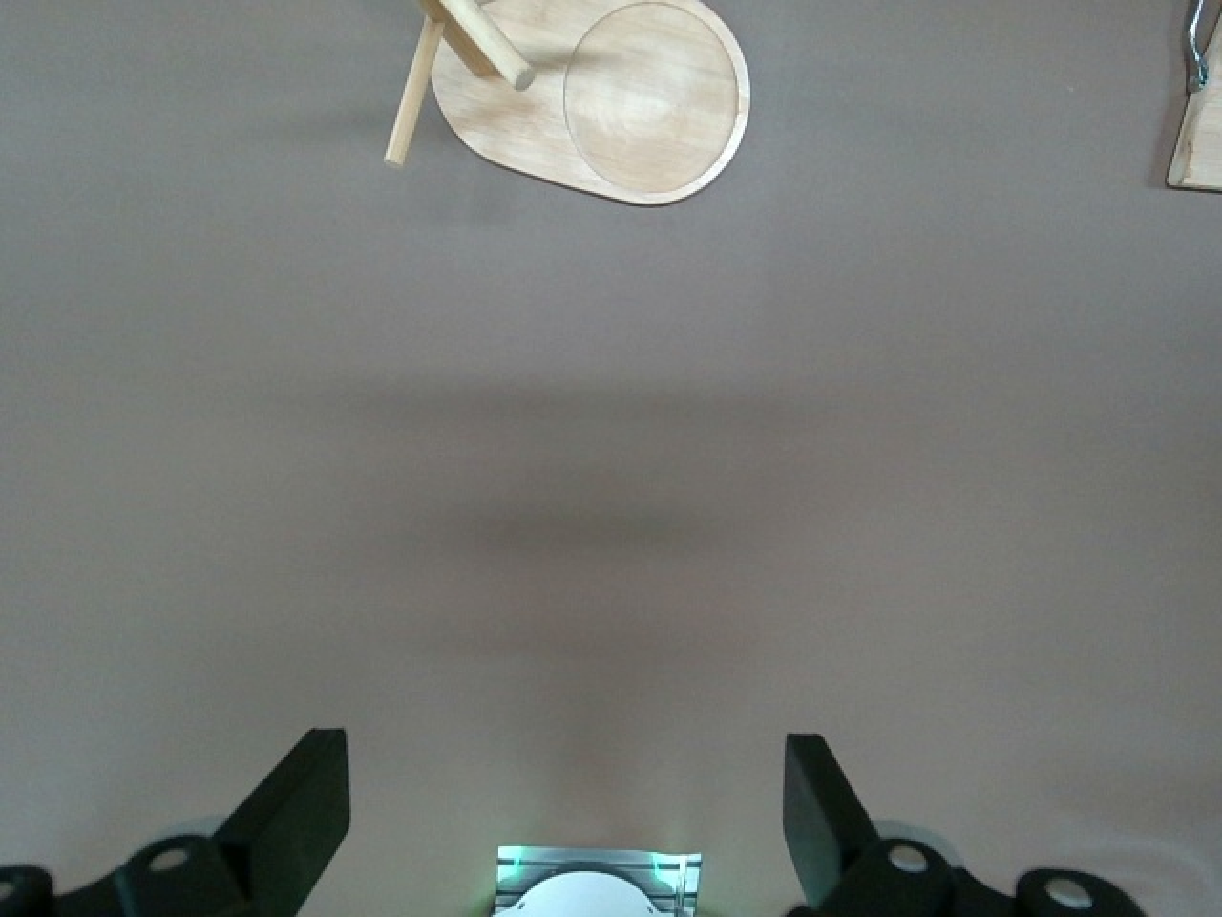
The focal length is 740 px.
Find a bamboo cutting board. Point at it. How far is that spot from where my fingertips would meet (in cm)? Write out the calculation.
Where the fingertips would meet: pixel (570, 746), depth ~ 16.4 cm
Bamboo cutting board: pixel (631, 115), depth ~ 49.8 cm
Ahead = object depth - fingertip depth = 49.8 - 16.4 = 33.4 cm
Right of the fingertips ~ 2.0 cm
Down from the fingertips ~ -29.9 cm
Distance = sqrt(ahead**2 + right**2 + down**2) = sqrt(33.4**2 + 2.0**2 + (-29.9)**2) = 44.9 cm
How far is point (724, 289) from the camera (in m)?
0.543
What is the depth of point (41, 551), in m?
0.595
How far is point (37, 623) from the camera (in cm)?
61.5
